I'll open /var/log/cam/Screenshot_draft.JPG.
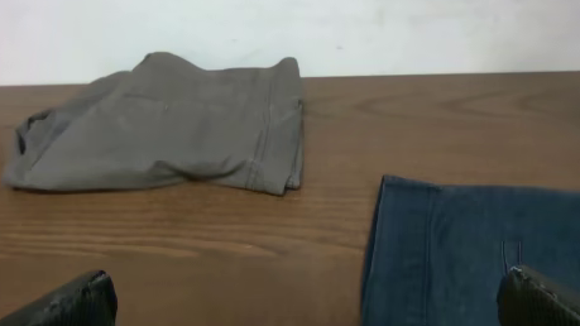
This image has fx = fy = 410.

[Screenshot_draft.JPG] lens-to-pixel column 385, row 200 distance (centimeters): 35.8
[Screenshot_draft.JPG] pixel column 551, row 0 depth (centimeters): 51.4
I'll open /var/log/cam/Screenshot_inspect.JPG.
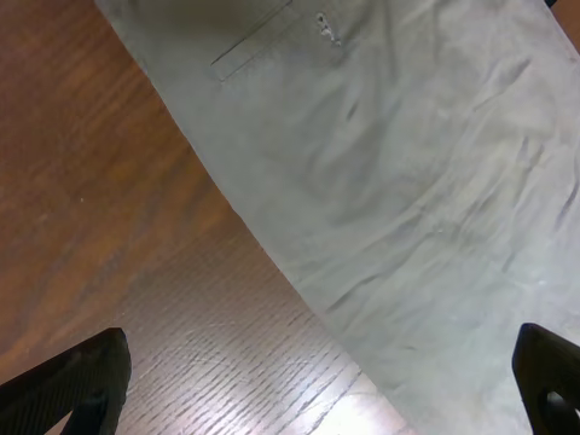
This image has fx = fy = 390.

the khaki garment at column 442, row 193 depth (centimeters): 26.0
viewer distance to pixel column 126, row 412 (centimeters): 26.5
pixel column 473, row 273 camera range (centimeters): 28.1
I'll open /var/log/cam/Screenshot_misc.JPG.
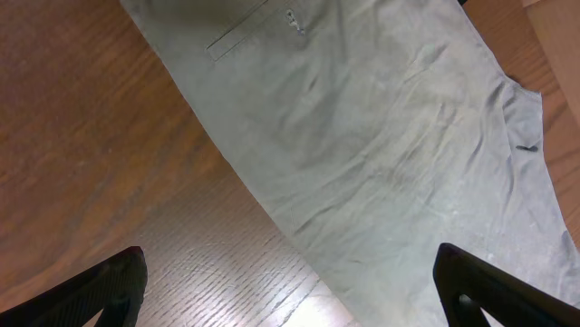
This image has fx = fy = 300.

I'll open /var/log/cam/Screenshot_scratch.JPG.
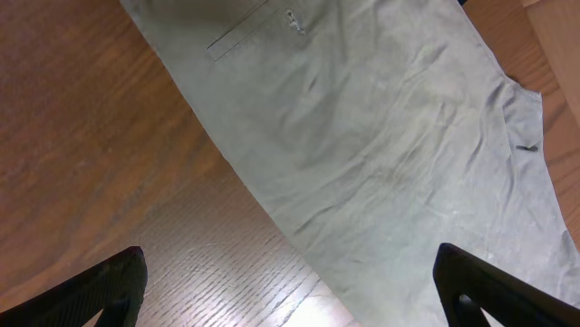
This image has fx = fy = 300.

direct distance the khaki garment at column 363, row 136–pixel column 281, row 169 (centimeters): 7.7
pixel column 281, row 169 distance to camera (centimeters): 25.2
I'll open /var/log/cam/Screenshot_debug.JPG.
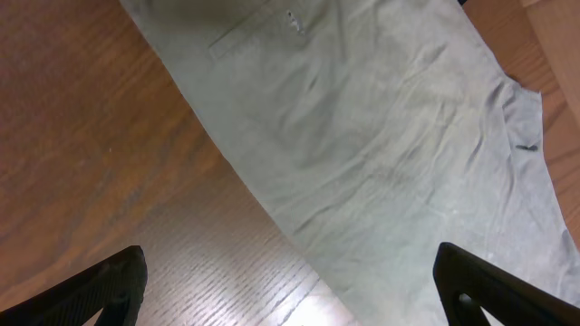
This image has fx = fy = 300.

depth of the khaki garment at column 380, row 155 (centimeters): 26.9
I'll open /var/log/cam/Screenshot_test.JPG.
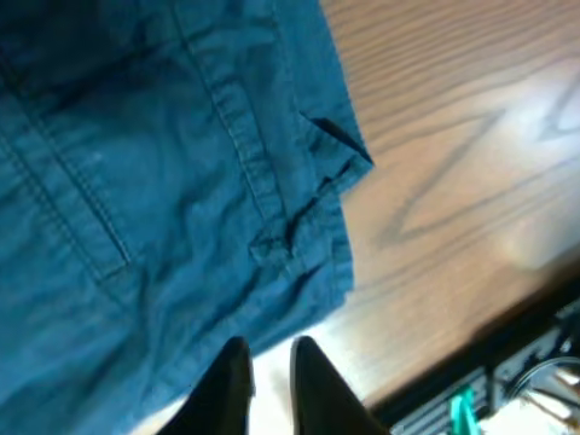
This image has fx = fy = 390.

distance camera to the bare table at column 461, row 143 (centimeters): 24.8
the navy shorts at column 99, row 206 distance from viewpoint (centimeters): 16.1
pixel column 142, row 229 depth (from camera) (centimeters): 17.3
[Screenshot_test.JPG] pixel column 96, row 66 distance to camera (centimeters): 14.3
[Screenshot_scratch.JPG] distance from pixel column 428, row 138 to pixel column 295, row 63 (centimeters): 14.9
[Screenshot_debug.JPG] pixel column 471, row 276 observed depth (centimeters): 7.5
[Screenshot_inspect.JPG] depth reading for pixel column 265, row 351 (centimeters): 27.5
